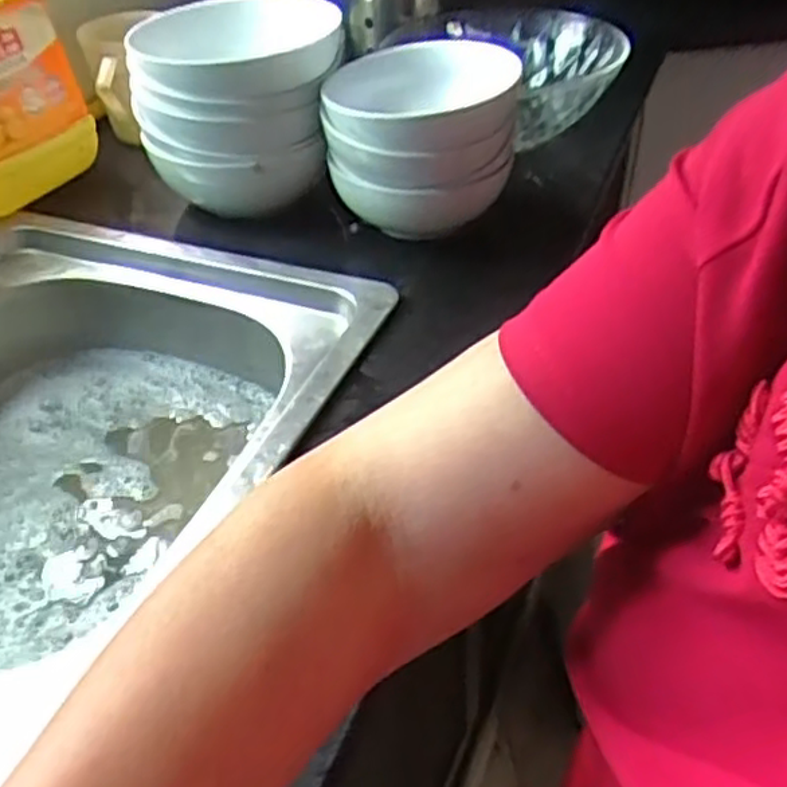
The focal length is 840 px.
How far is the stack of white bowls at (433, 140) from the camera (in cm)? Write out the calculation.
Opposite edges: (320, 121), (516, 121)
Physical size ≈ 15.0 cm
Size in the image = 516 - 320 = 196 px
Depth = focal length * physical size / size in the image = 840 * 15.0 / 196 = 64.3 cm
